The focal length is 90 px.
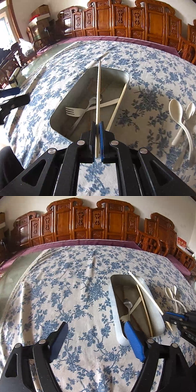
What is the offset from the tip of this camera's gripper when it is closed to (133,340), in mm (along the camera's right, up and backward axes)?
(40, -7, 46)

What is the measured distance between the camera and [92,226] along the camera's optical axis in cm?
100.0

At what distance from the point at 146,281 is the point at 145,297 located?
5.14 inches

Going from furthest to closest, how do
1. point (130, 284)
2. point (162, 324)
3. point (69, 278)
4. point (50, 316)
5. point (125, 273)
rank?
point (125, 273)
point (69, 278)
point (130, 284)
point (50, 316)
point (162, 324)

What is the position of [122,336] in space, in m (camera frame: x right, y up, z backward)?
(0.050, -0.087, -0.175)

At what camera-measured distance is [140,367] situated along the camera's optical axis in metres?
0.158

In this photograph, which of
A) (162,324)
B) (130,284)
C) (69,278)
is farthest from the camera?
(69,278)

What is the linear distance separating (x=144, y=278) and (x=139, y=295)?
0.125 m

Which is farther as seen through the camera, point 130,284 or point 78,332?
point 130,284

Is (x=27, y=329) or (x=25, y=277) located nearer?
(x=27, y=329)

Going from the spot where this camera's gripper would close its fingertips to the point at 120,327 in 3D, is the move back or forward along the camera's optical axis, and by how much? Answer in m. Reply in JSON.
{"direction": "forward", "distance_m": 0.054}

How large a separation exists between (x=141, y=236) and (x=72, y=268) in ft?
3.626

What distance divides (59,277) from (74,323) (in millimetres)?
213

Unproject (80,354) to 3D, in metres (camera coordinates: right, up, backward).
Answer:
(-0.042, -0.142, -0.182)

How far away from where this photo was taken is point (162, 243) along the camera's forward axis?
0.727 m

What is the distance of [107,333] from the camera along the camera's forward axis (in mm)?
222

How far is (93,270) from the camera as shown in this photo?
1.304ft

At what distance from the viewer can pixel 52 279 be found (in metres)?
0.346

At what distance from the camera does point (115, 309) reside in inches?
8.68

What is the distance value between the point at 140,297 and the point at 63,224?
132.8 cm

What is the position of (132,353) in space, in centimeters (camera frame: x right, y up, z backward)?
(8.7, -14.9, -18.5)

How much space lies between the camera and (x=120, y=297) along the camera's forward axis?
0.991ft

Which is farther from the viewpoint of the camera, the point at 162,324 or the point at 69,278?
the point at 69,278

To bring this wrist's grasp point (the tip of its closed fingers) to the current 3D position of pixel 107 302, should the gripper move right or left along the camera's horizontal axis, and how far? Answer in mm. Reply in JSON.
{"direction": "right", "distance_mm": 33}

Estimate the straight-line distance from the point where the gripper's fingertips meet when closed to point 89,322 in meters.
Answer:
0.120

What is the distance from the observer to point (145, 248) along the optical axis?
909 millimetres

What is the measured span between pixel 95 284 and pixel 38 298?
217 mm
